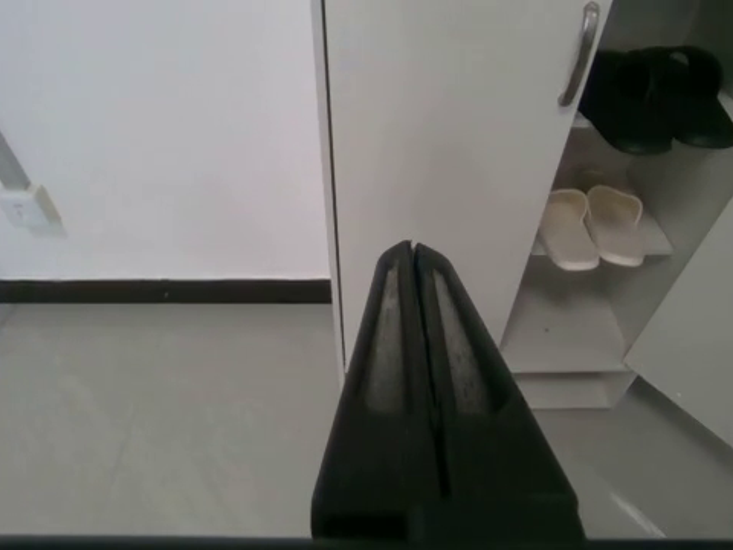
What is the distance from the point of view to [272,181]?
2.898ft

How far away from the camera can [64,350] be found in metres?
1.022

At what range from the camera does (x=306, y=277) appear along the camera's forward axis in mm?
1053

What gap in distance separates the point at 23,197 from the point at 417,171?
0.736 meters

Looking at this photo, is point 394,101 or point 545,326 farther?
point 545,326

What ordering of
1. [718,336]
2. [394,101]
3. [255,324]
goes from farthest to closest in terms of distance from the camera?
1. [255,324]
2. [718,336]
3. [394,101]

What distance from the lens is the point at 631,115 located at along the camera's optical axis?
0.563m

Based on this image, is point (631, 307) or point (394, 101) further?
point (631, 307)

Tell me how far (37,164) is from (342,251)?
1.989ft

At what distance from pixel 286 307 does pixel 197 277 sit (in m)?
0.194

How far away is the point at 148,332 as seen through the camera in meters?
1.052

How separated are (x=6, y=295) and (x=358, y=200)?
936mm

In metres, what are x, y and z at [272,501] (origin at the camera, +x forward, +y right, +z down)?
(0.829, -0.156, 0.375)

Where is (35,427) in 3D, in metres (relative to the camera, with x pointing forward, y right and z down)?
(0.916, -0.603, 0.277)

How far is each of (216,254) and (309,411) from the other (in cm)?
35.9

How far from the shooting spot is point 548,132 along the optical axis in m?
0.511

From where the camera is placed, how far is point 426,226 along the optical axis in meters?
0.597

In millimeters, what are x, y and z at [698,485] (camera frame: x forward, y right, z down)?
(856, 572, 363)

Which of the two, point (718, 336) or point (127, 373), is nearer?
point (718, 336)

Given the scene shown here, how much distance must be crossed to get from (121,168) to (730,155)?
0.906 m

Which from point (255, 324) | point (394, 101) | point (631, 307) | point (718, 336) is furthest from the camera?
point (255, 324)

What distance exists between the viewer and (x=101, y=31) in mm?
712

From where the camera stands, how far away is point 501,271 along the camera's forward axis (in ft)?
2.172
